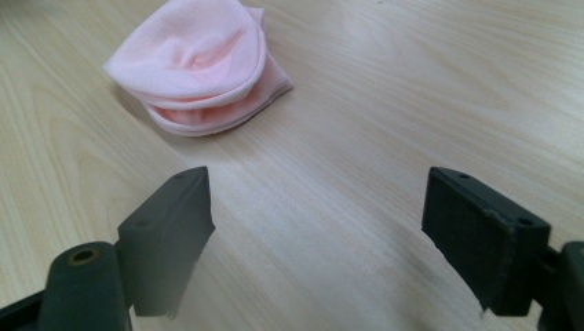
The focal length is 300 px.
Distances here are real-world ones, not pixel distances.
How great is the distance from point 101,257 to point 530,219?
0.089 meters

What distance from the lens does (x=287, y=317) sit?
10.9 centimetres

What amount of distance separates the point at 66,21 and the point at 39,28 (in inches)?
0.84

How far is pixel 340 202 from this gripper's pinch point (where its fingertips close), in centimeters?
2.5

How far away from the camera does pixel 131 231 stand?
6.3 cm

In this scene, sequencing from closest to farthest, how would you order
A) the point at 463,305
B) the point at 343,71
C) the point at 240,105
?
the point at 463,305
the point at 240,105
the point at 343,71

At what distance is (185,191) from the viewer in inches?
3.15

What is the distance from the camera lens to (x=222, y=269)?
0.121 m

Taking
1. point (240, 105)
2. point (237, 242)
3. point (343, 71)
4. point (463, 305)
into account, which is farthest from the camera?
point (343, 71)

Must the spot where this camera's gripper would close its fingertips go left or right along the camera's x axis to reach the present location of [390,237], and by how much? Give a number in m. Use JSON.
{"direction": "right", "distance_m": 0.031}

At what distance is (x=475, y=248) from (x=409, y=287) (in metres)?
0.046

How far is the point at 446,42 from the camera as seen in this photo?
7.10 inches

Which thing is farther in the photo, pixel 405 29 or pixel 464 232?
pixel 405 29

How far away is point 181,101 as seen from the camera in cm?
14.3

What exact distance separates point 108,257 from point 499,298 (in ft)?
0.274

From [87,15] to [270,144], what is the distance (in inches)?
8.28

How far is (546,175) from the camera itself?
0.420ft

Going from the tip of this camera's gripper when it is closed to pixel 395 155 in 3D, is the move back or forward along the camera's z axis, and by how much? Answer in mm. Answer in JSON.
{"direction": "forward", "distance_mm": 29}

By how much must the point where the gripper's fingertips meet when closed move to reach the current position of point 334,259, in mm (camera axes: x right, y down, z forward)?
(8, 31, 6)

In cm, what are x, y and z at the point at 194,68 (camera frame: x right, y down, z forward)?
(-5.5, -5.5, 16.9)

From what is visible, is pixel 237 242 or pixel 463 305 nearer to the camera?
pixel 463 305

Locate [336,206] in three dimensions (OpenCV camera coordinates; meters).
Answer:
(0.020, 0.018, 0.131)

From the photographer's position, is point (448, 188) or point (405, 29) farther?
point (405, 29)

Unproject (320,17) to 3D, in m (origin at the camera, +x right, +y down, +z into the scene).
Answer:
(0.020, -0.103, 0.207)

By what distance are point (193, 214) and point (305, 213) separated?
0.191 feet

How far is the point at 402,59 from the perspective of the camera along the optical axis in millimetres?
176

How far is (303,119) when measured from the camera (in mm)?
159
